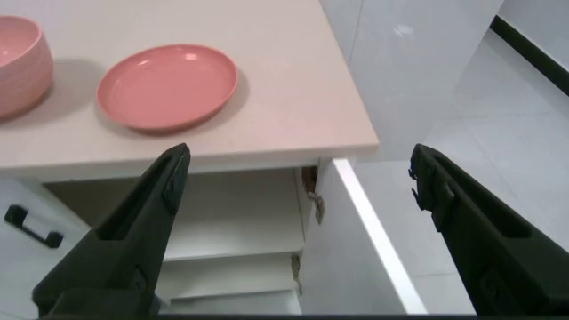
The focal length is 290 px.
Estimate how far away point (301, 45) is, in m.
0.436
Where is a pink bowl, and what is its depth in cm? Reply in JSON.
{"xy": [27, 61], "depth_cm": 30.5}
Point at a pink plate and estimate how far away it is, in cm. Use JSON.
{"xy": [166, 88], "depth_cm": 36.3}
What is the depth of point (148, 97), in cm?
35.2
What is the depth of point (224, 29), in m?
0.467
